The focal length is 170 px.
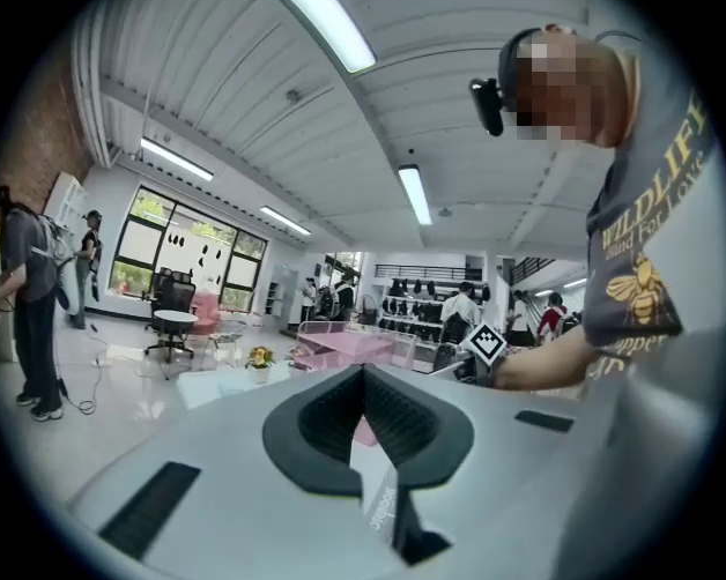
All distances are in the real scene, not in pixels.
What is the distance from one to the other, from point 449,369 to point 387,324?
125.33 inches

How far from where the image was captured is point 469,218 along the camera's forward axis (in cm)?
264.5

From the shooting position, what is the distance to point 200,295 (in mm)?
2542

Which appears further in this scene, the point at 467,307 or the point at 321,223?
the point at 321,223

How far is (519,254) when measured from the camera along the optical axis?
2906 millimetres

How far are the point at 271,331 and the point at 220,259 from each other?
7.529 feet

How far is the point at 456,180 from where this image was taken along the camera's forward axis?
187.8 cm

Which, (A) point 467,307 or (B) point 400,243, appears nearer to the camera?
(A) point 467,307

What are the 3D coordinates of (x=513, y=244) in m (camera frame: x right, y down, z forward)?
(3.043, -0.899, 2.801)

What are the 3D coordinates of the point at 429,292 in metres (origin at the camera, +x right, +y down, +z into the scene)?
(1.237, 0.058, 3.127)

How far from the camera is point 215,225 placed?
11.003 ft

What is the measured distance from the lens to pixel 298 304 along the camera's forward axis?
5172 mm

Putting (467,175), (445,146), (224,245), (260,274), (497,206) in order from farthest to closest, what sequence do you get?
(260,274)
(224,245)
(497,206)
(467,175)
(445,146)

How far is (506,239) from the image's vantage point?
2956 mm

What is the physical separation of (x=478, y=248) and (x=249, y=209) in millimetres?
5292

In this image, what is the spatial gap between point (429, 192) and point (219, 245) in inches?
186.46

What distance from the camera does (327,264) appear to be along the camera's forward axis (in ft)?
17.84
